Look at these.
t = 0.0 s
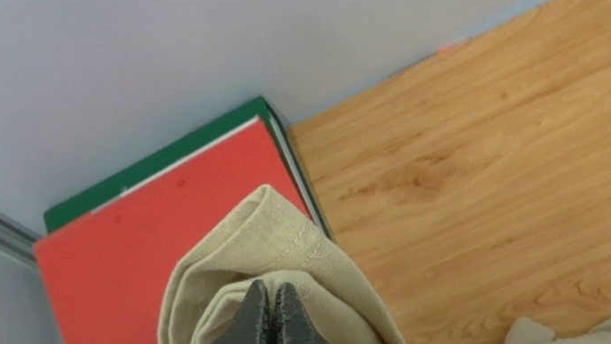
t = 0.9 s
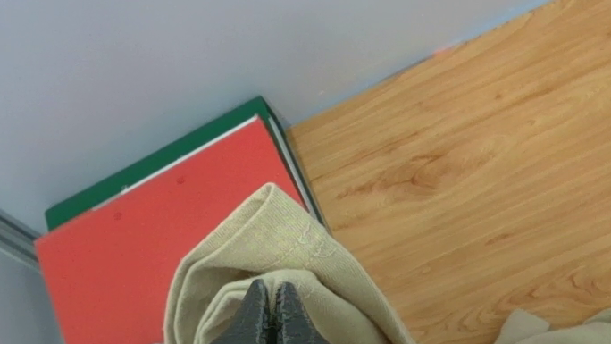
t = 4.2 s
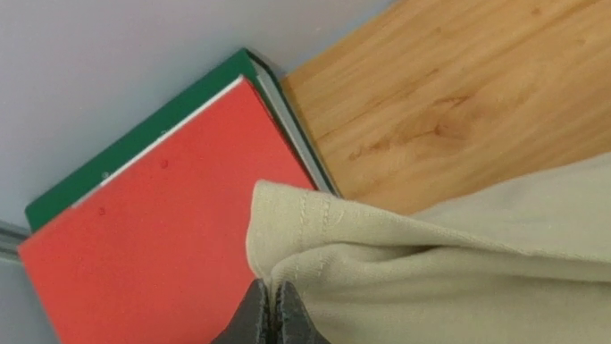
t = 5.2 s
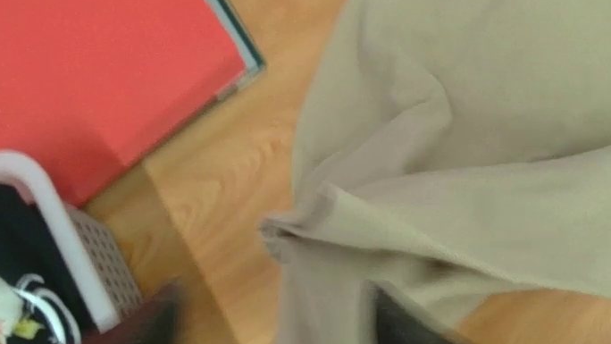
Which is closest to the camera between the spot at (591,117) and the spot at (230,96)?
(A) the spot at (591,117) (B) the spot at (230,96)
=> A
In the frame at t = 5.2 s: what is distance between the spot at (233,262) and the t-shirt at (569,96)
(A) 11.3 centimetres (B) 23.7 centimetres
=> B
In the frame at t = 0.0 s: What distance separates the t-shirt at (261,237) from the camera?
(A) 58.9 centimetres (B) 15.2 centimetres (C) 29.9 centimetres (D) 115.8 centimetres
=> B
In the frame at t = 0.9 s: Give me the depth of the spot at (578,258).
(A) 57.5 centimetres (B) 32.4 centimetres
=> A
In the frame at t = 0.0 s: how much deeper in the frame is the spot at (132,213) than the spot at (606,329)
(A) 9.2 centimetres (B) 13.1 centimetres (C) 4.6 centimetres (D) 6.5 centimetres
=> B
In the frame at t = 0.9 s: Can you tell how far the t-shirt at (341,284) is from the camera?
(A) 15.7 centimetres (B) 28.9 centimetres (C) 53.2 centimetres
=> A
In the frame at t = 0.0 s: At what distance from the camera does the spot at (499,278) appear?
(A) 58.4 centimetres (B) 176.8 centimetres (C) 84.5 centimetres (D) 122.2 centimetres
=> A
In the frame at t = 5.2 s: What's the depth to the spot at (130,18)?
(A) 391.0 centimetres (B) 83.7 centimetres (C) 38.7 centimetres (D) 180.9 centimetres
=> C
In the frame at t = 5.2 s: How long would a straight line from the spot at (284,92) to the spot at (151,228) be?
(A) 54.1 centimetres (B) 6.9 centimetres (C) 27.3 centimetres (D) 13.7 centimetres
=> D
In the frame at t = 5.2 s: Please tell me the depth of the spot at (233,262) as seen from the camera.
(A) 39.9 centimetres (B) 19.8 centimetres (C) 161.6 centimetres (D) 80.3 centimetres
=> A
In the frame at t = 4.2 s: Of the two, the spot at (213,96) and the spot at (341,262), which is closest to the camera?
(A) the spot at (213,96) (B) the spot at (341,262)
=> B
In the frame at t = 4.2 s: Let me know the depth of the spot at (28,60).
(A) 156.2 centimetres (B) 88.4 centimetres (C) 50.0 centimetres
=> C
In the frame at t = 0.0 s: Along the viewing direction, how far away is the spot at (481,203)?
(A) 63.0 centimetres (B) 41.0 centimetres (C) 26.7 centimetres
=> A
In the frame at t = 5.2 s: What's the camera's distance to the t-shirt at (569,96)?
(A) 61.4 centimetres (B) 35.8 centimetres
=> B
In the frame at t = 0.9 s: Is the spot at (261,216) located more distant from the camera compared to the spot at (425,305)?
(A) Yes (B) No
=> B
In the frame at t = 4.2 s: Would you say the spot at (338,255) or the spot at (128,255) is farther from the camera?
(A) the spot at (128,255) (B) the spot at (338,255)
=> A
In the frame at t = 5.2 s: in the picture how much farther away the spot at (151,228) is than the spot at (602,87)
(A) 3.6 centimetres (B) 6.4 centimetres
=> B
